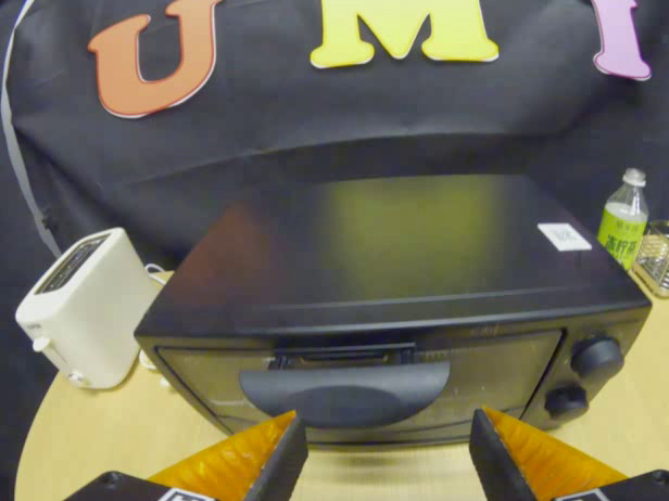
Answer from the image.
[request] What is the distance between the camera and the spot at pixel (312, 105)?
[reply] 24.7 in
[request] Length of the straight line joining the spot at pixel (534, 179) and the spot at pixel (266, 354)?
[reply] 27.9 in
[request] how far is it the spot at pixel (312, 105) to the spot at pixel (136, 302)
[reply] 19.7 in
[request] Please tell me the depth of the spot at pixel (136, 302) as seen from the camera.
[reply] 17.5 in
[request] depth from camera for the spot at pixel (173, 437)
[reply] 11.3 in
